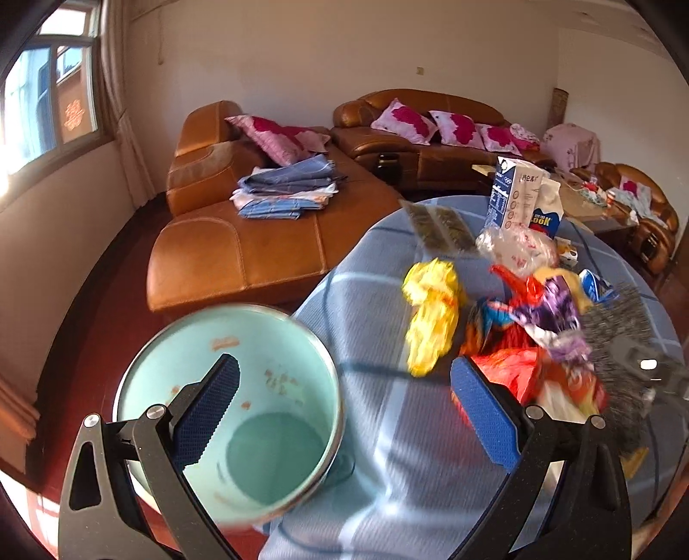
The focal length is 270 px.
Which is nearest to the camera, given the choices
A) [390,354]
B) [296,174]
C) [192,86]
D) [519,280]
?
[390,354]

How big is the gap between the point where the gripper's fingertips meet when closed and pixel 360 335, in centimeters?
9.2

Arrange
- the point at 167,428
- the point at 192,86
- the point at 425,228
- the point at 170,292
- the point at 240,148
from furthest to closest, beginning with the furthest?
the point at 192,86 → the point at 240,148 → the point at 170,292 → the point at 425,228 → the point at 167,428

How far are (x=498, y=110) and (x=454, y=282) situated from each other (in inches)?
138.75

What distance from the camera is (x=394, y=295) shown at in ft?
0.84

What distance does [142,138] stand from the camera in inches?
66.26

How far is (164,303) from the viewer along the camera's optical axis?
0.71m

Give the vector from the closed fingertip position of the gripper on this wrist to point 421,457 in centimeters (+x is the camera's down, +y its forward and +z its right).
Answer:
(7.5, 0.6, 4.8)

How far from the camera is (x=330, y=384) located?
20.1 cm

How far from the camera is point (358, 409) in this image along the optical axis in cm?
17.5

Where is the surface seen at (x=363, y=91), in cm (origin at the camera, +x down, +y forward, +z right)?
(-186.6, 210.3, 18.3)

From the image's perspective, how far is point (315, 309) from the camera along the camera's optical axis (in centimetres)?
29.5

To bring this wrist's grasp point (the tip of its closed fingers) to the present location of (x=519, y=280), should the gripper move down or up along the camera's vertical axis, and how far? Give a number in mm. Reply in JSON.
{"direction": "up", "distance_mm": 38}

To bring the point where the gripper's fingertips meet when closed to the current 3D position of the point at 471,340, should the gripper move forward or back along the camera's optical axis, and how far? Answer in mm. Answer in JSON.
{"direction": "forward", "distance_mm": 65}

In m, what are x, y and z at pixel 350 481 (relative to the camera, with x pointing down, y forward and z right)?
(0.172, 0.185, 0.005)

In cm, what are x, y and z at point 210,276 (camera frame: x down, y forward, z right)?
(-2.2, 74.8, -41.5)

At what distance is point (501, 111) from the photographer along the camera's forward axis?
7.761 ft

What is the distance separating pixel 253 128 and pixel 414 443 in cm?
147.4

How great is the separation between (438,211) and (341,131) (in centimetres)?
197.0

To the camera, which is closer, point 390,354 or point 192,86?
point 390,354

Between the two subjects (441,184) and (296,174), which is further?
(441,184)

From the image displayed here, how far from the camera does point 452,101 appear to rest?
81.68 inches

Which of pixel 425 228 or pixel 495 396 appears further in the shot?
pixel 425 228

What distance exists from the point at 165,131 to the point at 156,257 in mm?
1952

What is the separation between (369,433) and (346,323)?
0.335 ft

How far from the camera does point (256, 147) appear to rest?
122.6 cm

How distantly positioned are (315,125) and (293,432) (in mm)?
2574
